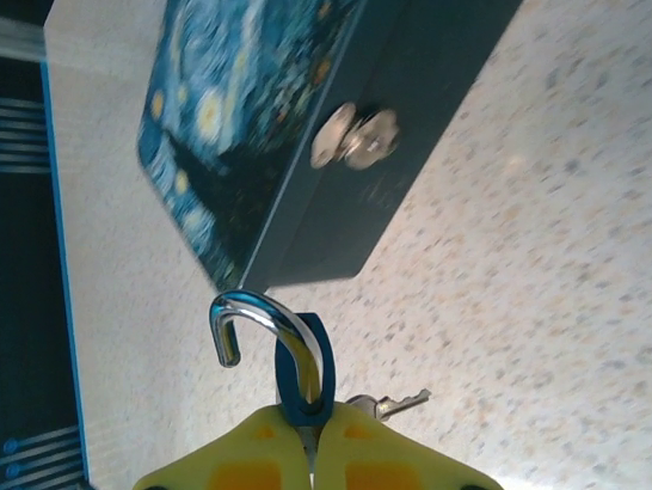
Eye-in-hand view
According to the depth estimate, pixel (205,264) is 21.0 cm from the camera.
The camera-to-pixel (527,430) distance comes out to 18.0 cm.
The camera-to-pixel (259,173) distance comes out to 17.5 cm.
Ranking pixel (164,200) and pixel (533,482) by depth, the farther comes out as pixel (164,200).
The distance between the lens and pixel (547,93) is 17.1 cm.
